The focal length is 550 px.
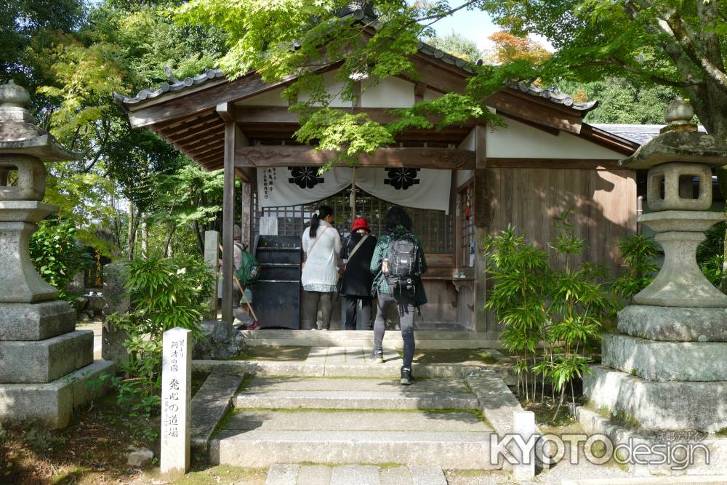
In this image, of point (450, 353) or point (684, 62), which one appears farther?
point (450, 353)

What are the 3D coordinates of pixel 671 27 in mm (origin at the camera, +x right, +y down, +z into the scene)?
(3498, -2437, 6219)

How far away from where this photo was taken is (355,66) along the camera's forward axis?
22.2ft

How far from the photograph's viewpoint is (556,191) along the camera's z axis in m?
9.41

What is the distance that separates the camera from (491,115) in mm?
7484

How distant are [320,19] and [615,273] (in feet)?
21.0

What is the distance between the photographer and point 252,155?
8.93m

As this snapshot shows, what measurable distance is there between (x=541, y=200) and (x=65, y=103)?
12.7 m

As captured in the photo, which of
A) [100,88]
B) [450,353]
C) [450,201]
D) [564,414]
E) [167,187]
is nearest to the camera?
[564,414]

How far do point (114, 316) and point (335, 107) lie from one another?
16.1 ft

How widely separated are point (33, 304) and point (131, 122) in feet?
12.5

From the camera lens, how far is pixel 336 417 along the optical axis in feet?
19.5

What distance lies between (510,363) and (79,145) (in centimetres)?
1696

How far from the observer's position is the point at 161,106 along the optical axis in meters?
8.57

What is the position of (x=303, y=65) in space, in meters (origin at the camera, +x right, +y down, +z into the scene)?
(-0.73, -2.16, 6.66)

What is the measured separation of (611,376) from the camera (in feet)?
19.3

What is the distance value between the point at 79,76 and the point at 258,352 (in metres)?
11.1

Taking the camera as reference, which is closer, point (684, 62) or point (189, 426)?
point (189, 426)

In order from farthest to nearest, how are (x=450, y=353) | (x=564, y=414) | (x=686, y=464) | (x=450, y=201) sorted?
(x=450, y=201), (x=450, y=353), (x=564, y=414), (x=686, y=464)

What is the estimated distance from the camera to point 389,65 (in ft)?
20.7

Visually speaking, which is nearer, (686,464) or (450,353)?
(686,464)

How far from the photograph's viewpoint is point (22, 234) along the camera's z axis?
19.5 ft

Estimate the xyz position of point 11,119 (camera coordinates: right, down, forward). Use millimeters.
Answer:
(-3824, -1334, 5941)
